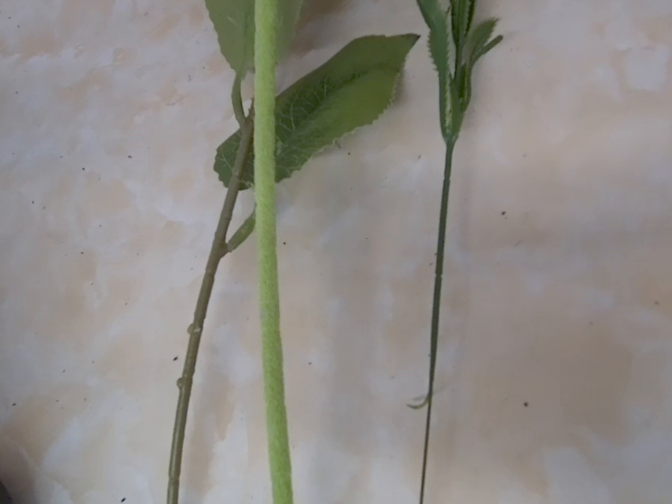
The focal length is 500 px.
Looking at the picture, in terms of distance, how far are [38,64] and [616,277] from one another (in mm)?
300

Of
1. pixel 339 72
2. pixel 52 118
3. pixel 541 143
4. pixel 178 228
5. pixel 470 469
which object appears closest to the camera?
pixel 470 469

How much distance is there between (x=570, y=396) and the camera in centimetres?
15.6

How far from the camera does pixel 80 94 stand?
26.8 cm

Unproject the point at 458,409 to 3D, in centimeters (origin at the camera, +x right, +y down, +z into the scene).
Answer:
(4.2, 5.0, 16.7)

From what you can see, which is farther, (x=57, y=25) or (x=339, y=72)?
(x=57, y=25)

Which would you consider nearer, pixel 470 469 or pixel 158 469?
pixel 470 469

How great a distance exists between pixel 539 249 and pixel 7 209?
0.256 metres

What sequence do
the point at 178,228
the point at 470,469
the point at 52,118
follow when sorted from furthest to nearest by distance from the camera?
the point at 52,118, the point at 178,228, the point at 470,469

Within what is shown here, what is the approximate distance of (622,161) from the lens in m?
0.170

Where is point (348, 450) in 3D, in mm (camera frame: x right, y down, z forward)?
(5, 66, 175)

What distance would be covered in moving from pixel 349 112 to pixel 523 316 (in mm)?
89

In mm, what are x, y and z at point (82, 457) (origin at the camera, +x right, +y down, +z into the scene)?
(-107, 81, 212)

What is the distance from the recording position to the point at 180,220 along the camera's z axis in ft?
0.744

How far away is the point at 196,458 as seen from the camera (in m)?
0.194

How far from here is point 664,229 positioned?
160 mm

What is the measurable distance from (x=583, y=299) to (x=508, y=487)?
0.062 meters

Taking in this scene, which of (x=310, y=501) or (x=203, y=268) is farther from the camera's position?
(x=203, y=268)

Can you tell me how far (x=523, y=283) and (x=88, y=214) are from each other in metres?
0.198

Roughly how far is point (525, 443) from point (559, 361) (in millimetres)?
27

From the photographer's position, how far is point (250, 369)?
0.197 m

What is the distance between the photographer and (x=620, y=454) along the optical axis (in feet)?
0.485

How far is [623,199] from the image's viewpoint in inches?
6.56
